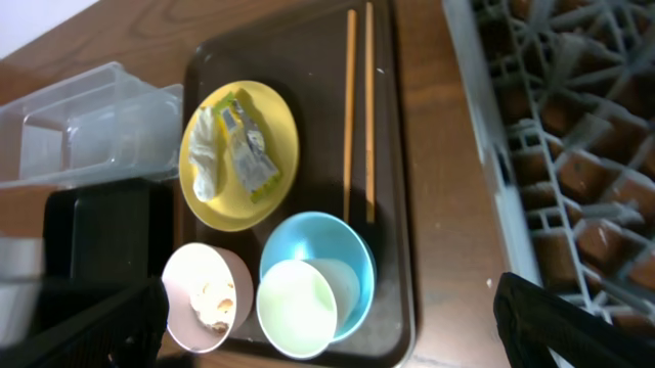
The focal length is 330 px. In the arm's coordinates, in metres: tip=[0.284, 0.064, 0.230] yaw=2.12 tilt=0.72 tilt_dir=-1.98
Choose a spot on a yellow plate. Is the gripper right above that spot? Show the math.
Yellow plate: at (230, 214)
Going straight down, the gripper lands at: (442, 254)
Gap right in the image ≈ -0.250 m
Gap up in the image ≈ 0.040 m
Image right, in the arm's axes = (cos(yaw), sin(yaw)) = (cos(2.12), sin(2.12)) = (-0.522, 0.853)
Image up, in the arm's axes = (-sin(yaw), cos(yaw)) = (-0.853, -0.522)
Move = gap right × image right + gap up × image up = -0.250 × (-0.522, 0.853) + 0.040 × (-0.853, -0.522) = (0.096, -0.234) m
Target = tip + move = (0.284, 0.064) + (0.096, -0.234) = (0.380, -0.170) m
Length of the move = √(0.096² + (-0.234)²) = 0.253 m
Lined up (within 0.02 m)? 0.253 ≥ 0.02, so no
